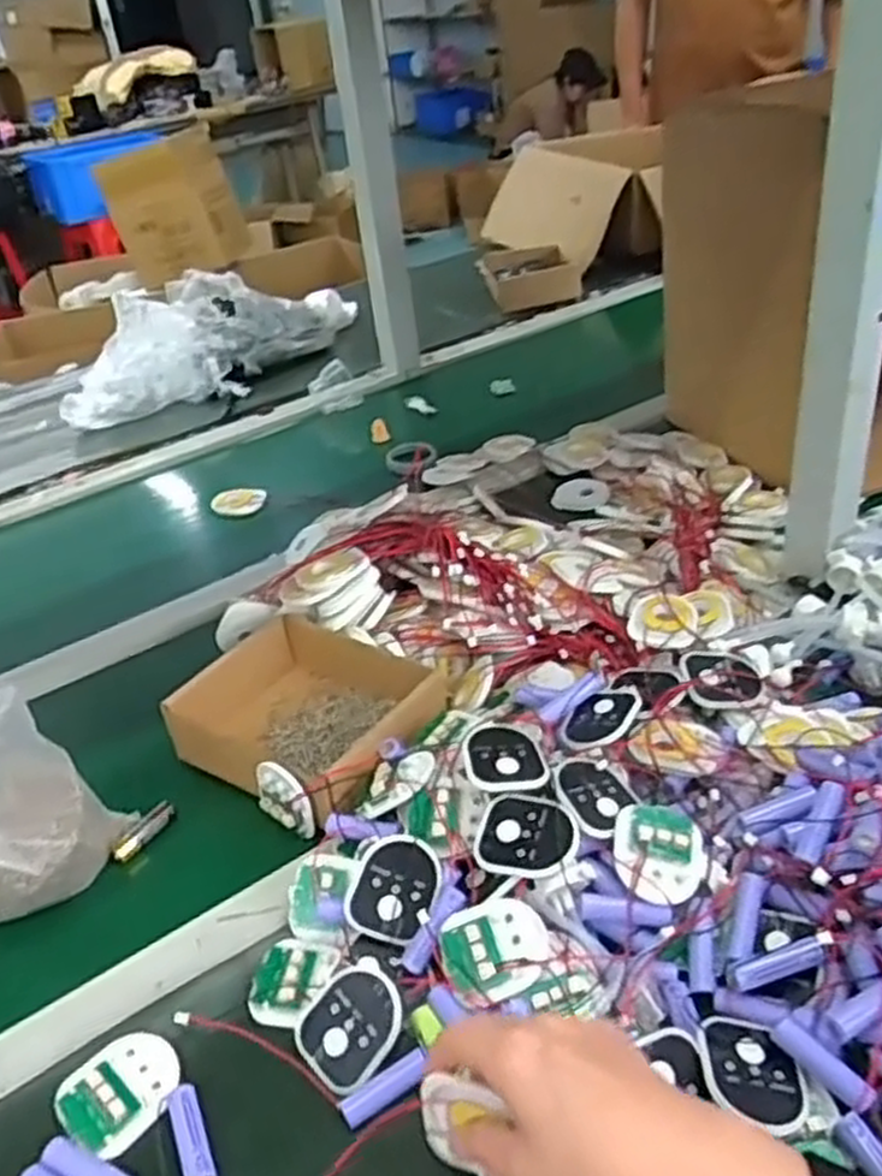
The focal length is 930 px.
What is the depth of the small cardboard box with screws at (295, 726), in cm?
69.1
